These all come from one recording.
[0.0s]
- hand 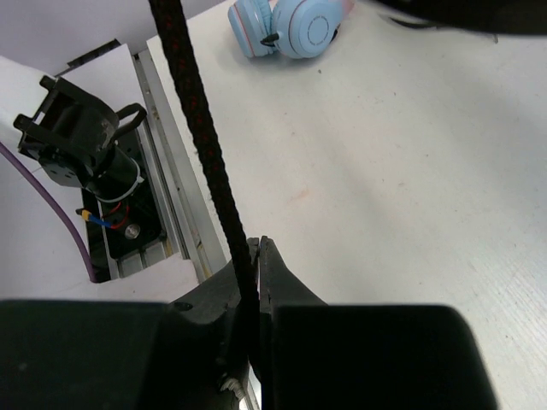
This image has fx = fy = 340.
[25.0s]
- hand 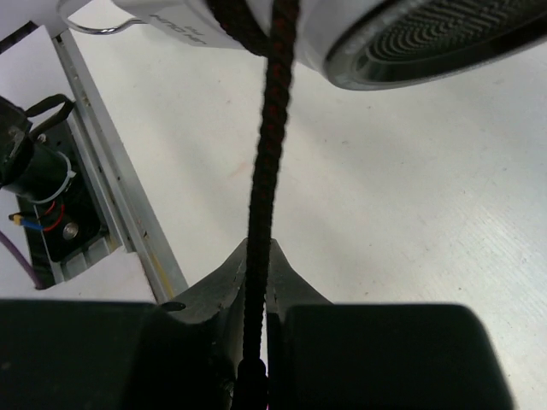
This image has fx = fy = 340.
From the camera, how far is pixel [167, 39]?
17.4 inches
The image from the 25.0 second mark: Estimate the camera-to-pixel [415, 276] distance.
10.8 inches
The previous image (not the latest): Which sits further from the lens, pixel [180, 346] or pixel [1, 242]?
Pixel [1, 242]
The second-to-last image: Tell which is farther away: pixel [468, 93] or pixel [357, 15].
Pixel [357, 15]
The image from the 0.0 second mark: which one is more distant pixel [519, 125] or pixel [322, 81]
Pixel [322, 81]
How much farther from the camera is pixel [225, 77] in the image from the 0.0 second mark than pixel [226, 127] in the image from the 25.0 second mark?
4.5 inches
